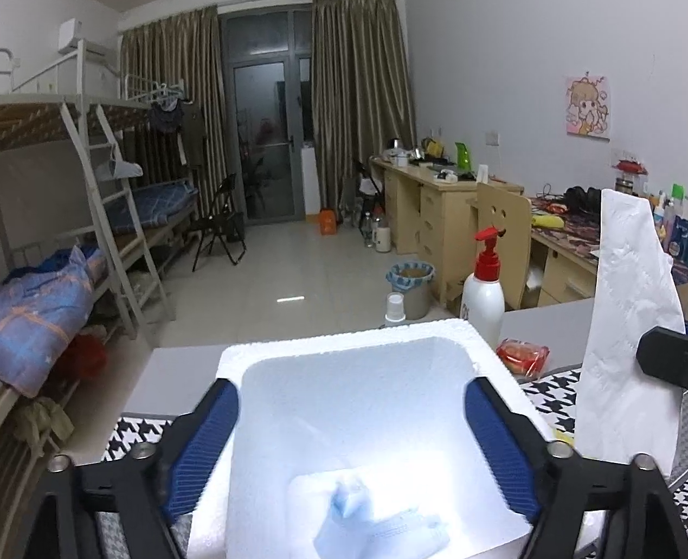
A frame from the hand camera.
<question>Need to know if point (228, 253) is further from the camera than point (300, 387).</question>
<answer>yes</answer>
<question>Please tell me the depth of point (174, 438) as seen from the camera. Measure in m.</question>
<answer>From where the picture was taken, point (174, 438) is about 0.07m away.</answer>
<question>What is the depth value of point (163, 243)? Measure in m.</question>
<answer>Relative to the camera, point (163, 243) sits at a depth of 2.76m.</answer>
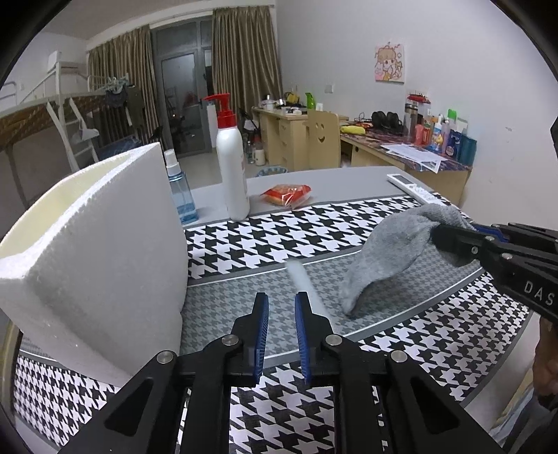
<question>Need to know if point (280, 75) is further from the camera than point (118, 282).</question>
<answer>yes</answer>
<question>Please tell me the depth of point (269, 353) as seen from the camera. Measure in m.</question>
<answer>From where the picture was taken, point (269, 353) is about 0.18m away.</answer>
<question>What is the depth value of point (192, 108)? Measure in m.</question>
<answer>Relative to the camera, point (192, 108) sits at a depth of 2.89m.</answer>
